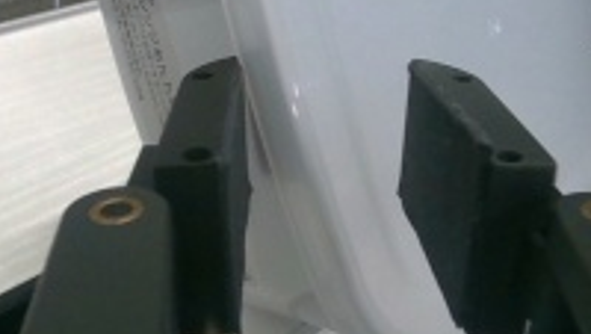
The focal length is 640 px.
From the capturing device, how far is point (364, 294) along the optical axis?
0.129 m

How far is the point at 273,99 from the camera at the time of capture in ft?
0.381

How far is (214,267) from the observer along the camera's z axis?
0.083 metres

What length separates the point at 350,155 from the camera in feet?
0.416

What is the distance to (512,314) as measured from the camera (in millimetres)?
87

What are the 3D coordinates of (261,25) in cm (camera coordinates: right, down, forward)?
(-0.6, -2.5, 11.4)

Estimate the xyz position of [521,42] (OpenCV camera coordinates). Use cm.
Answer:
(6.3, -3.5, 17.7)

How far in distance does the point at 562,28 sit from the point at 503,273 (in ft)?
0.393

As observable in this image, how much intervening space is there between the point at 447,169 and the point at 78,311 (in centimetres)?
5.4

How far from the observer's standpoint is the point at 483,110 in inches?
3.58

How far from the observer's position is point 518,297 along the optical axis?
0.085 meters

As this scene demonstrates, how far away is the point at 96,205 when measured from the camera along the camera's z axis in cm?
7.2

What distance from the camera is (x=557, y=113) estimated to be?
187 millimetres

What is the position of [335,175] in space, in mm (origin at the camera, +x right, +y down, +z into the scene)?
(7, 1, 121)

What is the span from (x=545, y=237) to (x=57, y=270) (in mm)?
56
